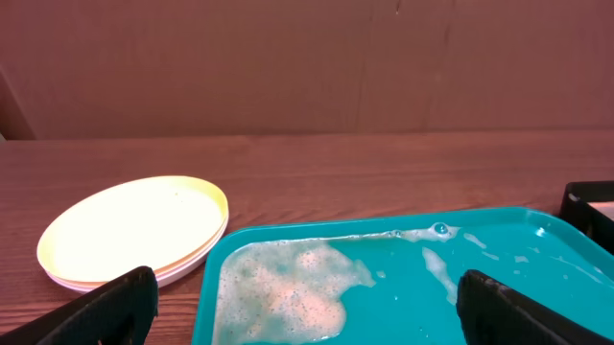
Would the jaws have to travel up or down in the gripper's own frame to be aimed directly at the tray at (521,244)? down
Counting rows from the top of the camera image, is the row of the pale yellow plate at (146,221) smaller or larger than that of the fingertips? smaller
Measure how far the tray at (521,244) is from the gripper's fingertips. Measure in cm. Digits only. 36.0
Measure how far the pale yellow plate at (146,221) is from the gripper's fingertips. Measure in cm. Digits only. 33.9
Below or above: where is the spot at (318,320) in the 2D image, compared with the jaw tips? below
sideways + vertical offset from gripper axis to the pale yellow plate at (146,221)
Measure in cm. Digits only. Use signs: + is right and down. -19.5, 14.4
